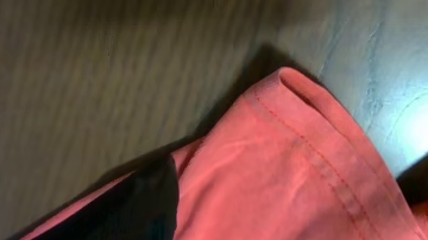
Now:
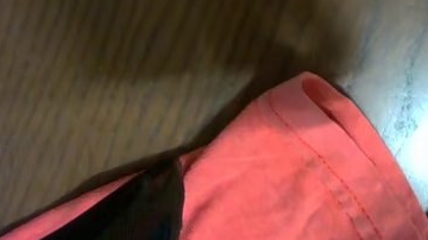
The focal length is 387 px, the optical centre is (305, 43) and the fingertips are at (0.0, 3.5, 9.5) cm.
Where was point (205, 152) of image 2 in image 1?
[204, 141]
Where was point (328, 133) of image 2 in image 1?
[307, 117]
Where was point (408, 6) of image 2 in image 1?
[365, 5]
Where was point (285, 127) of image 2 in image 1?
[270, 115]
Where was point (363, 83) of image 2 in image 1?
[333, 72]
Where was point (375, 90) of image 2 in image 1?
[344, 78]
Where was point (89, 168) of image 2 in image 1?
[107, 162]
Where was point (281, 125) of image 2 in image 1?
[266, 113]
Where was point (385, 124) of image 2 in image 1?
[355, 105]
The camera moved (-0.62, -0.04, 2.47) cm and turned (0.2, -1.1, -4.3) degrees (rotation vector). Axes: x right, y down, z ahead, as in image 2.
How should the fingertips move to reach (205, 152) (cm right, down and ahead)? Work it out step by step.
In image 1: (204, 141)
Lens distortion: small
With the camera's turn undone = (204, 141) rotated by (-0.2, 1.1, 4.3) degrees = (205, 134)
Parallax in y = 134 - 152 = -18 px
Pixels from centre = 134 - 43 = 91 px
Depth = (focal length * move down - pixels from centre * move ahead) / parallax = (387 * (-0.04) - 91 * 2.47) / (-18) = (-15.48 - 224.77) / (-18) = -240.25 / (-18) = 13.3 cm
Right of the camera = (x - centre x) * depth / focal length = (205 - 305) * 13.3 / 387 = -3.4 cm
Down from the camera = (y - centre y) * depth / focal length = (152 - 43) * 13.3 / 387 = 3.7 cm
Offset = (right, down, depth) - fingertips = (-3.4, 3.7, 13.3) - (0.0, 3.5, 9.5) = (-3.4, 0.2, 3.8) cm
If I closed now, would that point be between the fingertips? no
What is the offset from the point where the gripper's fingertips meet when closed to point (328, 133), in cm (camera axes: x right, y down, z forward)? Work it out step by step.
In image 1: (307, 117)
Lens distortion: small
With the camera's turn undone = (307, 117) rotated by (-0.2, 1.1, 4.3) degrees = (309, 119)
Parallax in x = 309 - 328 = -19 px
Pixels from centre = 309 - 305 = 4 px
Depth = (focal length * move right - pixels from centre * move ahead) / parallax = (387 * (-0.62) - 4 * 2.47) / (-19) = (-239.94 - 9.88) / (-19) = -249.82 / (-19) = 13.1 cm
Right of the camera = (x - centre x) * depth / focal length = (328 - 305) * 13.1 / 387 = 0.8 cm
Down from the camera = (y - centre y) * depth / focal length = (133 - 43) * 13.1 / 387 = 3.0 cm
Offset = (right, down, depth) - fingertips = (0.8, 3.0, 13.1) - (0.0, 3.5, 9.5) = (0.8, -0.5, 3.6) cm
If I closed now, would that point be between the fingertips? no
